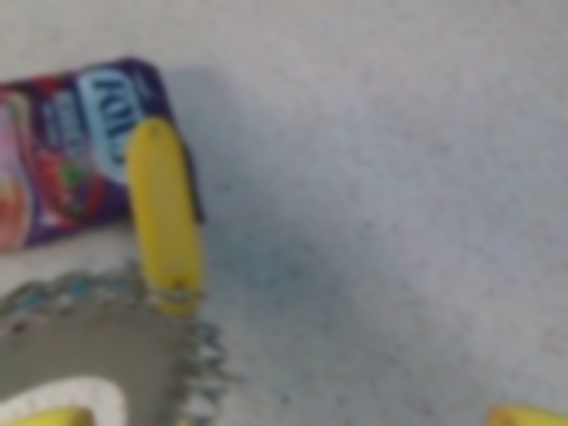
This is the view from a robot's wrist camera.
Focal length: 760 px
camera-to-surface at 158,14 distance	0.553 m
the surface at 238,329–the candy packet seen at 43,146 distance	0.149 m
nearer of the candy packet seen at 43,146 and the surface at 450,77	The candy packet seen at 43,146
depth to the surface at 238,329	0.389 m
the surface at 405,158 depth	0.474 m
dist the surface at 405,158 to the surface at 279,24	0.155 m
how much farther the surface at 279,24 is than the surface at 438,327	0.158 m
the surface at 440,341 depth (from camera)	0.392 m
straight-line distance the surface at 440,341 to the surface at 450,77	0.213 m
